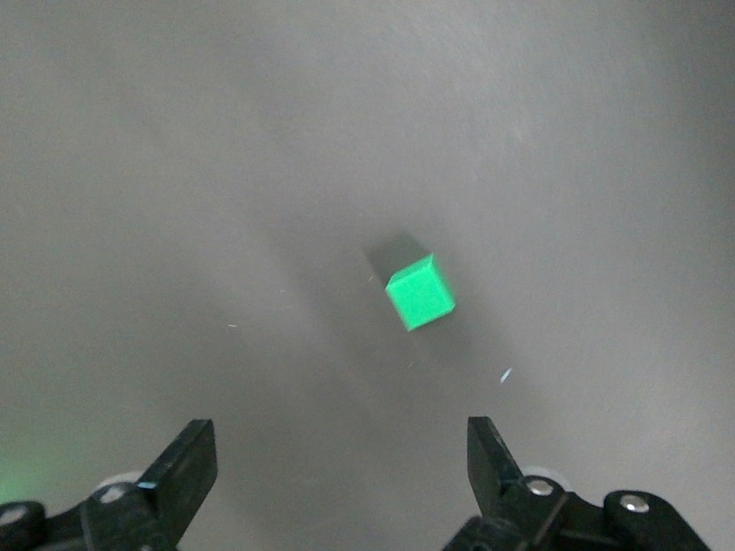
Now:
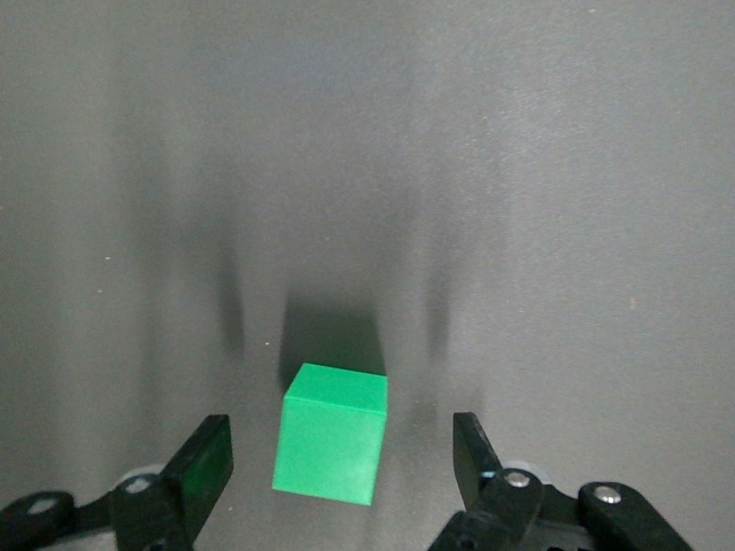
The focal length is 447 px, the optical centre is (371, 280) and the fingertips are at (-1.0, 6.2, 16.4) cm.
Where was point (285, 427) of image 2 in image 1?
[399, 304]
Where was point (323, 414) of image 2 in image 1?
[416, 281]
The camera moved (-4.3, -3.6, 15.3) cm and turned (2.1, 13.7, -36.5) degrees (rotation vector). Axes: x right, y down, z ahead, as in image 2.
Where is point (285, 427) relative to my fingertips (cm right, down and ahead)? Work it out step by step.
In image 1: (399, 304)
Lens distortion: small
Corrected for the turn = (399, 304) rotated by (-2.1, -13.7, 36.5) degrees = (273, 299)
Shift in y = 299 - 427 = -128 px
Pixels from centre = 299 - 280 = 19 px
Depth = (focal length × move down - pixels from centre × move ahead) / shift = (447 × (-3.6) - 19 × 15.3) / (-128) = (-1609.2 - 290.7) / (-128) = -1899.9 / (-128) = 14.8 cm
Right of the camera = (x - centre x) × depth / focal length = (285 - 371) × 14.8 / 447 = -2.8 cm
Down from the camera = (y - centre y) × depth / focal length = (427 - 280) × 14.8 / 447 = 4.9 cm
Offset = (right, down, depth) - fingertips = (-2.8, 4.9, 14.8) - (-1.0, 6.2, 16.4) = (-1.8, -1.3, -1.6) cm
Between the fingers? maybe
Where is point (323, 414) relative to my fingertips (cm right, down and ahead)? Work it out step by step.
In image 1: (416, 281)
Lens distortion: small
Corrected for the turn = (416, 281) rotated by (-2.1, -13.7, 36.5) degrees = (301, 290)
Shift in y = 290 - 414 = -124 px
Pixels from centre = 290 - 280 = 10 px
Depth = (focal length × move down - pixels from centre × move ahead) / shift = (447 × (-3.6) - 10 × 15.3) / (-124) = (-1609.2 - 153) / (-124) = -1762.2 / (-124) = 14.2 cm
Right of the camera = (x - centre x) × depth / focal length = (323 - 371) × 14.2 / 447 = -1.5 cm
Down from the camera = (y - centre y) × depth / focal length = (414 - 280) × 14.2 / 447 = 4.3 cm
Offset = (right, down, depth) - fingertips = (-1.5, 4.3, 14.2) - (-1.0, 6.2, 16.4) = (-0.5, -1.9, -2.2) cm
Between the fingers? no
